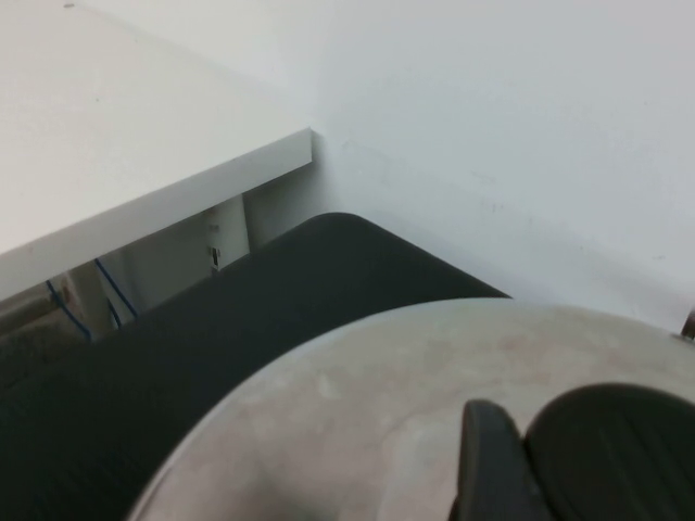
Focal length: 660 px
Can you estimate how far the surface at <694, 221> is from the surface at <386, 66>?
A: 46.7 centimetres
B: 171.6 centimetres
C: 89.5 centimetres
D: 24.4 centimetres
D
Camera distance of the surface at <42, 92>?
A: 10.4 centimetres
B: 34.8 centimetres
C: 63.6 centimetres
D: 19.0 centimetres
C
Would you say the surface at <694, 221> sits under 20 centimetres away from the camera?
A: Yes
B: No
B
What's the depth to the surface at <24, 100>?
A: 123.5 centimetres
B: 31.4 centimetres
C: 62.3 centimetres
C
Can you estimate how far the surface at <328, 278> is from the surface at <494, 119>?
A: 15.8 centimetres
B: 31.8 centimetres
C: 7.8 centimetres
A
